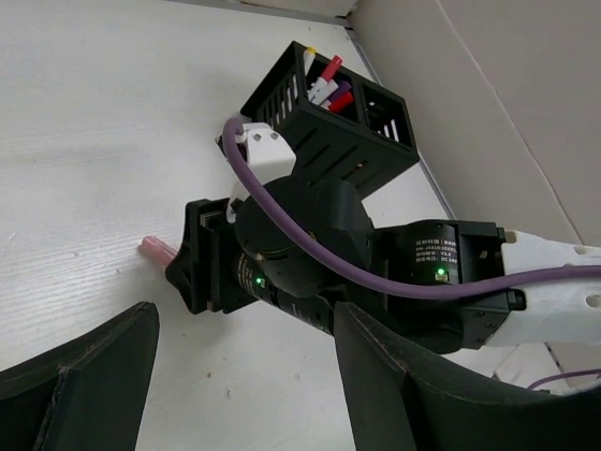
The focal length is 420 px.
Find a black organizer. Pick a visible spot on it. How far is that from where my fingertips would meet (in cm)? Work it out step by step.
Where the fingertips would meet: pixel (244, 309), depth ≈ 14.9 cm
Black organizer: pixel (361, 145), depth ≈ 49.7 cm
Forward = object depth − fingertip depth = 49.7 − 14.9 = 34.8 cm
Right of the fingertips ≈ 12.5 cm
Down from the fingertips ≈ -15.6 cm
Distance = √(forward² + right² + down²) = √(34.8² + 12.5² + (-15.6)²) = 40.1 cm
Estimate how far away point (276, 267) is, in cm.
24.6
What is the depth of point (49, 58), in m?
0.45
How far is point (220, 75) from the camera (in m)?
0.59
